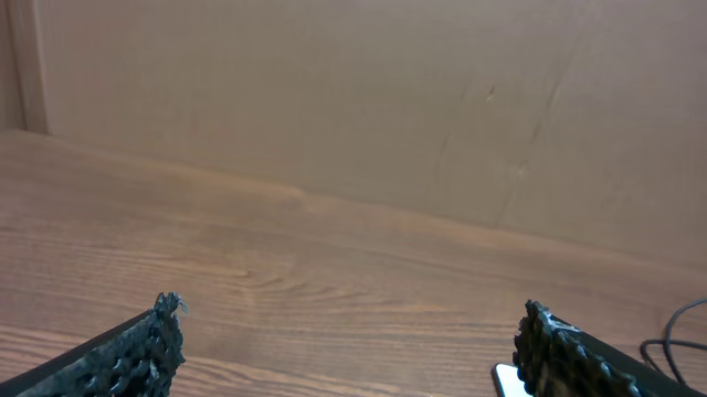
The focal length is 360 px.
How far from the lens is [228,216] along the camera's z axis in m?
0.513

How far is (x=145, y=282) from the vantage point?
0.367m

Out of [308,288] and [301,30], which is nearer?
[308,288]

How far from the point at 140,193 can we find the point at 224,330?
0.292 m

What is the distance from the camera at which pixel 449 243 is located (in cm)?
58.0

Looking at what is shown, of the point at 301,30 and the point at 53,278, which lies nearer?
the point at 53,278

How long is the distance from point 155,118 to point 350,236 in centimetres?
39.0

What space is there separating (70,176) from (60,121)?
0.168 meters

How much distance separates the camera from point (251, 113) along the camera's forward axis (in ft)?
1.960

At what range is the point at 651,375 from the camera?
0.061 m

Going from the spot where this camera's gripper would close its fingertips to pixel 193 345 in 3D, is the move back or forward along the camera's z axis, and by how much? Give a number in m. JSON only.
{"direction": "forward", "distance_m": 0.219}

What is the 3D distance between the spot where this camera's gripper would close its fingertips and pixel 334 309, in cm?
30.9

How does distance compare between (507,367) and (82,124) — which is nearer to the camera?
(507,367)

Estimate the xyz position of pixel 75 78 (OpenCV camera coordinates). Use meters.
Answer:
(-0.456, -0.197, 0.580)

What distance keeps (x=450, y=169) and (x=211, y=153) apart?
420 millimetres

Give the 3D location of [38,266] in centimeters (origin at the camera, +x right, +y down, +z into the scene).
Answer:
(-31.7, 6.7, 35.6)

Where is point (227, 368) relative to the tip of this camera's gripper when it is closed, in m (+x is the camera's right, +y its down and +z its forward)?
(-0.107, 0.110, 0.206)

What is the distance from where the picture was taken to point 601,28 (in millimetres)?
536

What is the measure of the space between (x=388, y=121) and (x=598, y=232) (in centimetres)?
45.8

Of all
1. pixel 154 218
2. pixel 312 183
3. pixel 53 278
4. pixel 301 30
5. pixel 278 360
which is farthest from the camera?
pixel 312 183

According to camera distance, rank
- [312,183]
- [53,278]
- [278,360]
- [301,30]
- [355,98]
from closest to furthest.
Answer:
1. [278,360]
2. [53,278]
3. [301,30]
4. [355,98]
5. [312,183]

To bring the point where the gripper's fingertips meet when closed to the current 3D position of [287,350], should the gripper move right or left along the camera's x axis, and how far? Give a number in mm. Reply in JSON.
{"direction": "left", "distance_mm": 61}

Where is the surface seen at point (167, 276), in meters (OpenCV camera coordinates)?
(-0.200, 0.083, 0.382)

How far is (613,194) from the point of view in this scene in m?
0.646

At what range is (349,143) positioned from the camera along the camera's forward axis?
616mm

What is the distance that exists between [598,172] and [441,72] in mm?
339

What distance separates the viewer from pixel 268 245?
18.54 inches
